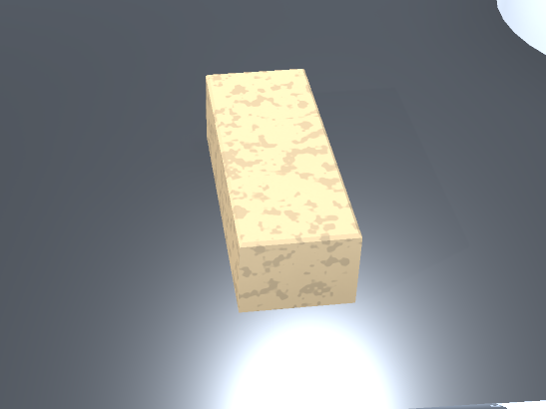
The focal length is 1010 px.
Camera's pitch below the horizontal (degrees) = 39
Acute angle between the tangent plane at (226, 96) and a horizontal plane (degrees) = 0
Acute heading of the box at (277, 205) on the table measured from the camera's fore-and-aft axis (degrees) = 10
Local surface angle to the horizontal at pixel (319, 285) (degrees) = 90
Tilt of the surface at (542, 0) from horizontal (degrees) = 90
